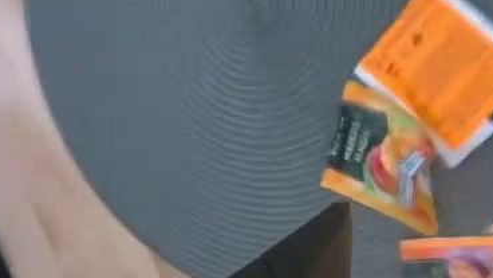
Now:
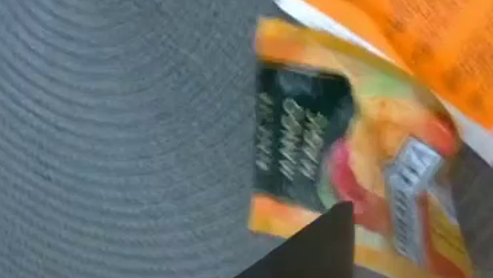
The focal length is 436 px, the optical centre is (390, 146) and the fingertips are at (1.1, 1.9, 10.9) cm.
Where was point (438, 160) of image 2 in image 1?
[425, 160]
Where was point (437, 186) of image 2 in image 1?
[423, 173]
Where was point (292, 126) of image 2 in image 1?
[354, 135]
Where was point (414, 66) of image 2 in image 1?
[419, 115]
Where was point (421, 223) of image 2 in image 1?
[412, 190]
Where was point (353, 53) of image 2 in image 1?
[390, 103]
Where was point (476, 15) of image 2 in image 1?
[452, 95]
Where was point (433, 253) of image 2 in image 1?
[416, 205]
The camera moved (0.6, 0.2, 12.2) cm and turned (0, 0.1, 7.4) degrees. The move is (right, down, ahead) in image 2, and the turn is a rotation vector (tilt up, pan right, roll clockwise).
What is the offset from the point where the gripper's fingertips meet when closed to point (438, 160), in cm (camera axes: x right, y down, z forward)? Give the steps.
Same point in image 1: (425, 160)
Lens distortion: small, but the point shifts too little to triangulate reliably
Estimated depth: about 10.0 cm
Right of the camera = (x - centre x) * depth / focal length = (438 - 390) * 10.0 / 436 = 1.1 cm
Down from the camera = (y - centre y) * depth / focal length = (160 - 146) * 10.0 / 436 = 0.3 cm
Offset = (right, down, depth) - fingertips = (1.1, 0.3, 10.0) - (1.1, 1.9, 10.9) = (0.0, -1.6, -0.9) cm
Between the fingers? maybe
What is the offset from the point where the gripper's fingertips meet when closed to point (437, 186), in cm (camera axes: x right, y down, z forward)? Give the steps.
Same point in image 1: (423, 173)
Lens distortion: small, but the point shifts too little to triangulate reliably
Estimated depth: about 10.4 cm
Right of the camera = (x - centre x) * depth / focal length = (437 - 390) * 10.4 / 436 = 1.1 cm
Down from the camera = (y - centre y) * depth / focal length = (186 - 146) * 10.4 / 436 = 1.0 cm
Offset = (right, down, depth) - fingertips = (1.1, 1.0, 10.4) - (1.1, 1.9, 10.9) = (0.0, -0.9, -0.5) cm
Between the fingers? maybe
